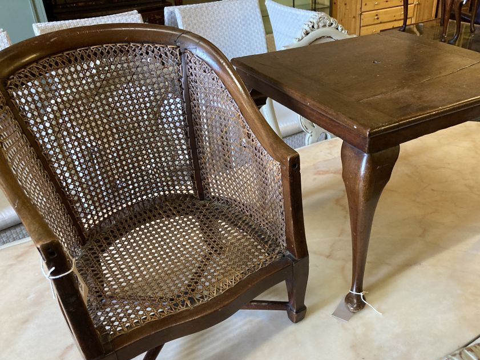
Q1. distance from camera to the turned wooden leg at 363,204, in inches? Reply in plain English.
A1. Relative to the camera, the turned wooden leg at 363,204 sits at a depth of 41.0 inches.

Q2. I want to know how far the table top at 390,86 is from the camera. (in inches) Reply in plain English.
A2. The table top at 390,86 lies at roughly 43.9 inches from the camera.

